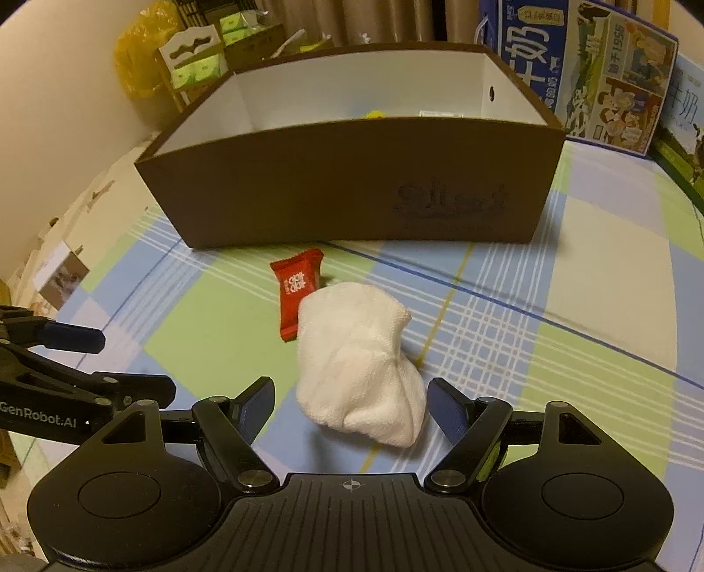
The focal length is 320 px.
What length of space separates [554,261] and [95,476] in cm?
31.8

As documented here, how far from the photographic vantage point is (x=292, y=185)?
240 mm

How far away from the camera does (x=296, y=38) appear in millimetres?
903

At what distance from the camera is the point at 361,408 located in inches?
5.57

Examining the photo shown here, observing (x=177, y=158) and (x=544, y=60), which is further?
(x=544, y=60)

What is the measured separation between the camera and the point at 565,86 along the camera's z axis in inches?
11.31

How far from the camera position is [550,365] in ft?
0.670

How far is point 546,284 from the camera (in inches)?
9.45

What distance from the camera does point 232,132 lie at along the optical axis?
1.252ft

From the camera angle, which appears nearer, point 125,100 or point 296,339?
point 296,339

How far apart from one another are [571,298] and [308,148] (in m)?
0.237

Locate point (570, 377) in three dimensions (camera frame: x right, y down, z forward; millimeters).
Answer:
(158, 53, 196)

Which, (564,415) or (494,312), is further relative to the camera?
(494,312)

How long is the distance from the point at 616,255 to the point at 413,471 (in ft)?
0.904

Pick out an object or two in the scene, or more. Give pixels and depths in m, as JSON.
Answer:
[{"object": "white cloth", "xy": [361, 365], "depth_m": 0.141}]

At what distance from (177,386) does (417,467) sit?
19.1 cm

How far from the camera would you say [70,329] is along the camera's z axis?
169 mm

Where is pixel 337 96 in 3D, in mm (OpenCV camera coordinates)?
(-20, -285, 387)
